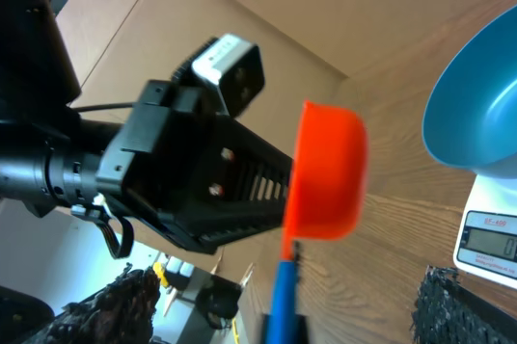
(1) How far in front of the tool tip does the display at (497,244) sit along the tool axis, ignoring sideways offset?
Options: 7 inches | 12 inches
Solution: 7 inches
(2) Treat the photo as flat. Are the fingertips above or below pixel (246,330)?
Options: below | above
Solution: above
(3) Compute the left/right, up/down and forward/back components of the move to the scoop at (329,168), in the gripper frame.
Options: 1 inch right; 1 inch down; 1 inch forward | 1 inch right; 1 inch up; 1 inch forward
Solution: 1 inch right; 1 inch up; 1 inch forward
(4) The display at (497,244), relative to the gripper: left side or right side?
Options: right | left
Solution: right
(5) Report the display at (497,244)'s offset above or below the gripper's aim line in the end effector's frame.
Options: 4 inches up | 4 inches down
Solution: 4 inches down
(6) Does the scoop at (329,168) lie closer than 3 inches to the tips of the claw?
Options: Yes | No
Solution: Yes
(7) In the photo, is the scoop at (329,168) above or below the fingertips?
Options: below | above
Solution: above
